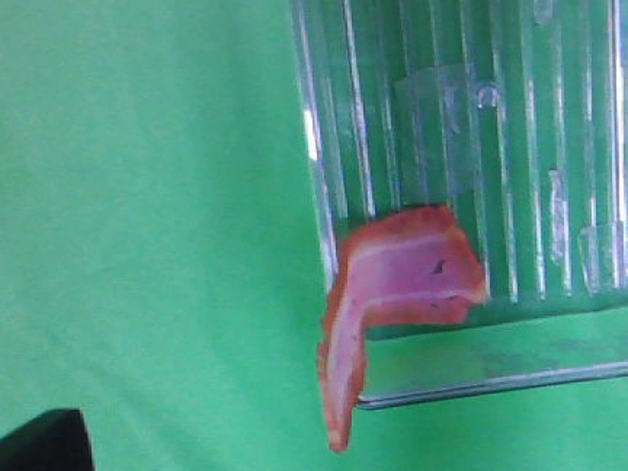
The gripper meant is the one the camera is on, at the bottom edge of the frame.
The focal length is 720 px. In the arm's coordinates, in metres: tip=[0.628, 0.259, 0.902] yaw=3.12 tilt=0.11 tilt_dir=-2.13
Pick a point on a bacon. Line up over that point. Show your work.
Bacon: at (410, 269)
Going straight down, the gripper lands at: (351, 241)
Error right in the image ≈ 0.024 m
Error up in the image ≈ -0.013 m
Image right, in the arm's axes = (cos(yaw), sin(yaw)) = (cos(3.12), sin(3.12)) = (-1.000, 0.022)
Image up, in the arm's axes = (-sin(yaw), cos(yaw)) = (-0.022, -1.000)
Move = error right × image right + error up × image up = 0.024 × (-1.000, 0.022) + (-0.013) × (-0.022, -1.000) = (-0.024, 0.014) m
New position = tip + move = (0.628, 0.259) + (-0.024, 0.014) = (0.604, 0.273) m
Distance to move = √((-0.024)² + 0.014²) = 0.028 m
Already lined up (within 0.02 m)? 0.028 ≥ 0.02, so no
